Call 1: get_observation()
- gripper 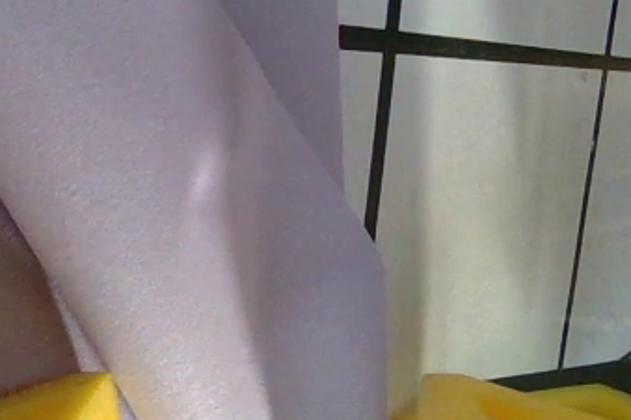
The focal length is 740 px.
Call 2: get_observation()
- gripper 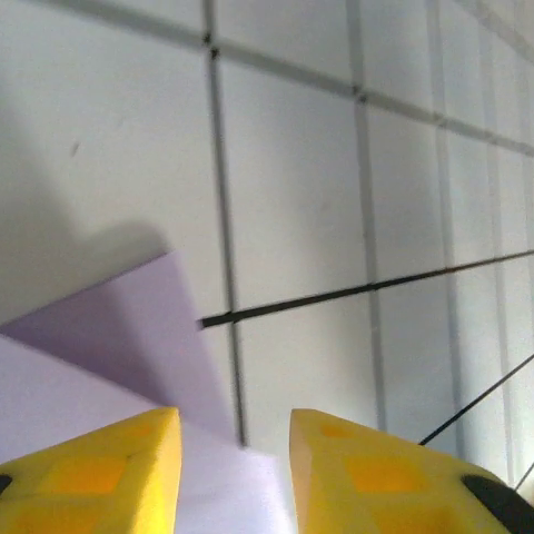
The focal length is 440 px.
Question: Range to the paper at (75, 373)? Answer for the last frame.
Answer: 12.4 cm

